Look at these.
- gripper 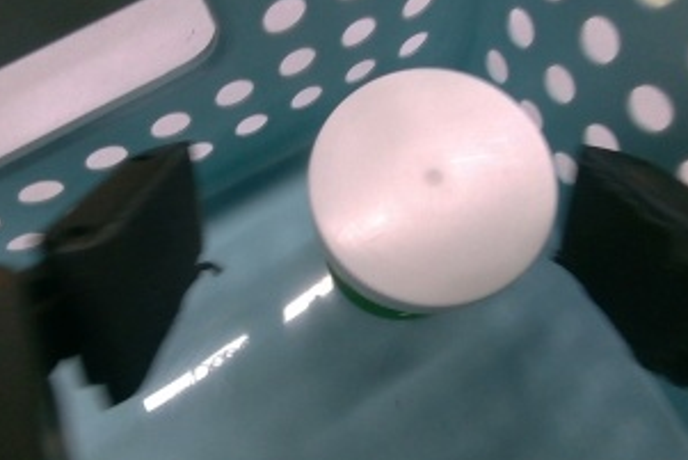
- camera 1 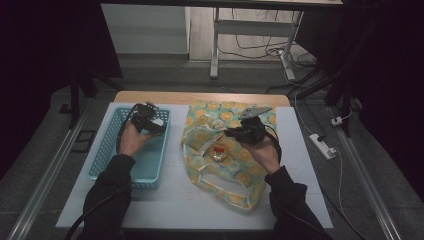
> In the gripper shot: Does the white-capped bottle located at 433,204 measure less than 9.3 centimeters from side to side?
yes
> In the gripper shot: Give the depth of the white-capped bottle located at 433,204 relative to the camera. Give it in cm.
7.9
